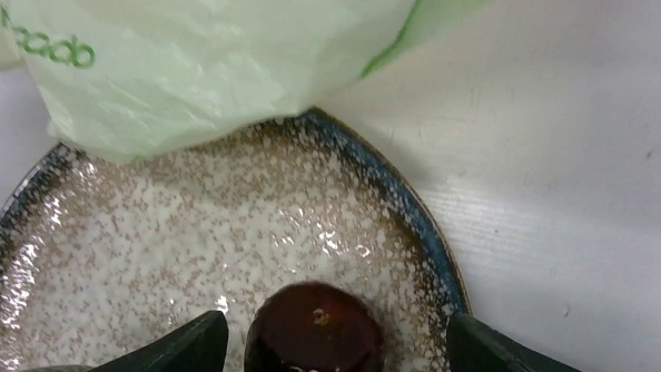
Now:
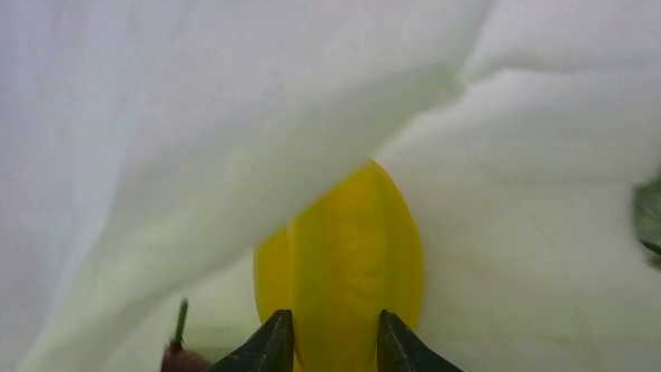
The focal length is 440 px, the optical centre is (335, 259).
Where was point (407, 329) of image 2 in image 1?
on the gripper
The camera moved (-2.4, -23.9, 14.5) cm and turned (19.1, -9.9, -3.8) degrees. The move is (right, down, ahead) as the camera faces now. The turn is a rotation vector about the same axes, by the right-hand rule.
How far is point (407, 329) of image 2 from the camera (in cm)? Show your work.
Match in image 1: it moves with the camera, so can't triangulate
Depth by eye ≈ 12.3 cm
